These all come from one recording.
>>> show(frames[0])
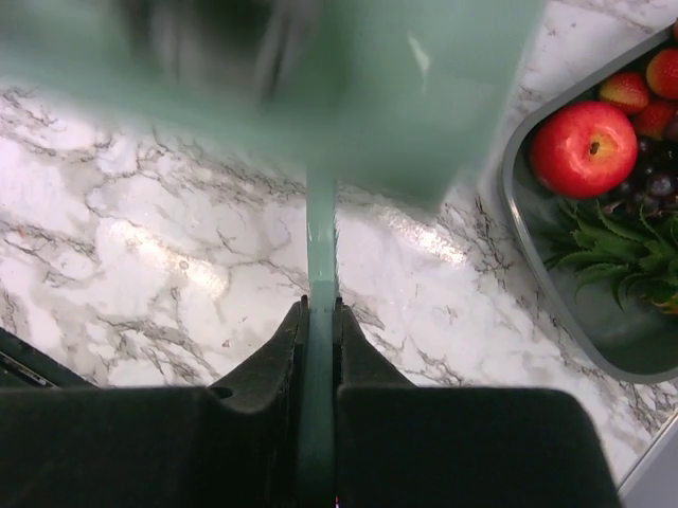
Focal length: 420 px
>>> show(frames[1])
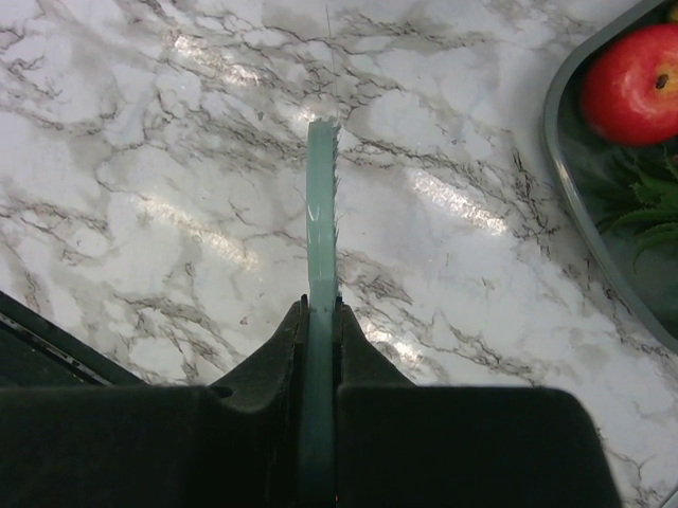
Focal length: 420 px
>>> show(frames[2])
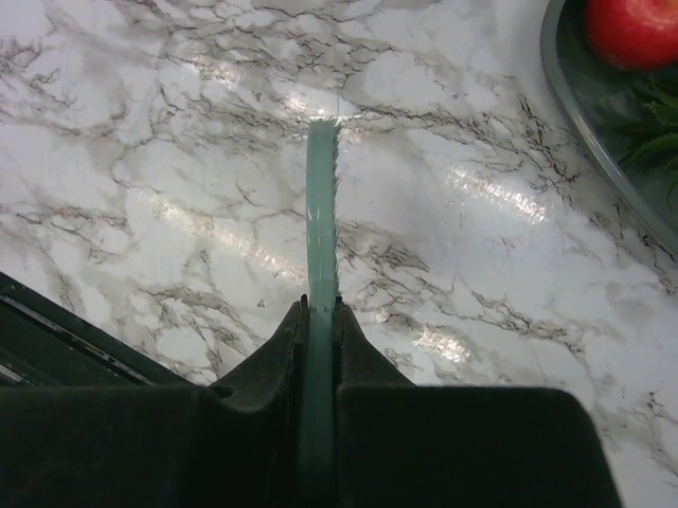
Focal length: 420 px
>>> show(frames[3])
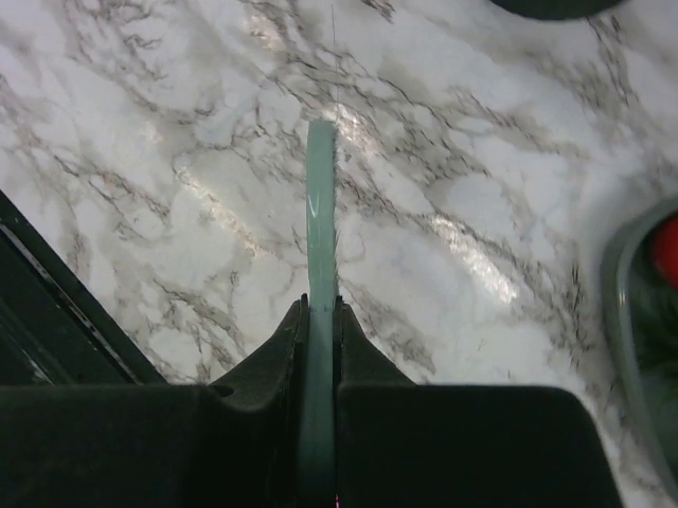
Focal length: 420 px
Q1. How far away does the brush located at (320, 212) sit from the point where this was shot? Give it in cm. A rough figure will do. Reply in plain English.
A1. Along the camera's viewing axis, the brush located at (320, 212) is 16 centimeters out.

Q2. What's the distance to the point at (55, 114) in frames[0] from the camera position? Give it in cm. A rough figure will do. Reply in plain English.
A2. The z-distance from the camera to the point at (55, 114) in frames[0] is 38 centimeters.

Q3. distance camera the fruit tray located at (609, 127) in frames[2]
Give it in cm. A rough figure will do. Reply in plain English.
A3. The estimated depth of the fruit tray located at (609, 127) in frames[2] from the camera is 31 centimeters.

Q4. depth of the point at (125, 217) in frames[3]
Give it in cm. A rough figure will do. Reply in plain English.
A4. Measured from the camera, the point at (125, 217) in frames[3] is 39 centimeters away.

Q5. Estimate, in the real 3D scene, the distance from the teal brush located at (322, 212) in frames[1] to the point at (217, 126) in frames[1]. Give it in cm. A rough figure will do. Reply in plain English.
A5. The vector from the teal brush located at (322, 212) in frames[1] to the point at (217, 126) in frames[1] has a length of 25 centimeters.

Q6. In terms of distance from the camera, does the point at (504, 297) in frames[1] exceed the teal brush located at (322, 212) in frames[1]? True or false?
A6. True

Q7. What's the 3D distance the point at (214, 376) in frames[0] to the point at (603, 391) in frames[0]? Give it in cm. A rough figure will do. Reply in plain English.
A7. Measured point to point, the point at (214, 376) in frames[0] and the point at (603, 391) in frames[0] are 39 centimeters apart.

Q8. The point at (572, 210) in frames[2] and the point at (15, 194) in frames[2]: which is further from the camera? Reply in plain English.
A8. Of the point at (572, 210) in frames[2] and the point at (15, 194) in frames[2], the more distant from the viewpoint is the point at (15, 194) in frames[2].

